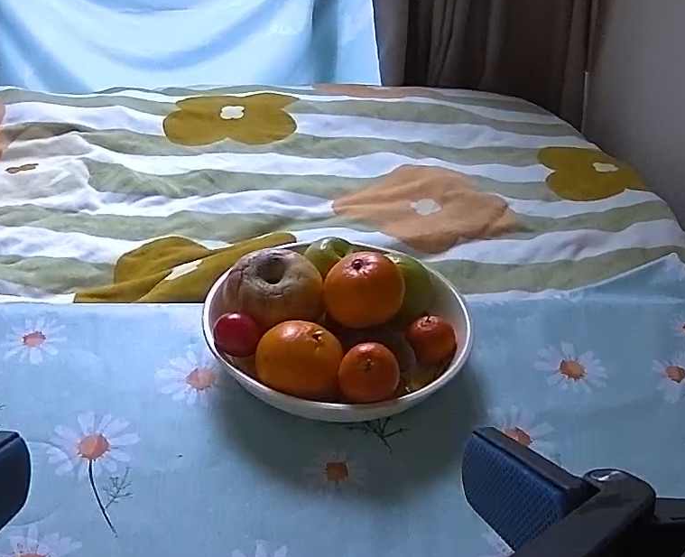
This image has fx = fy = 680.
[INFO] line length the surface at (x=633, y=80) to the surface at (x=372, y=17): 0.67 m.
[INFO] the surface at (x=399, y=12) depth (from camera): 1.58 m.
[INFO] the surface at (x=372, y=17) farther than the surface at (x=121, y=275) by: 0.75 m.
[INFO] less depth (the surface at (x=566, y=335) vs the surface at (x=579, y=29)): The surface at (x=566, y=335).
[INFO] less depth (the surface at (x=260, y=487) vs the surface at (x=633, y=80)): The surface at (x=260, y=487).
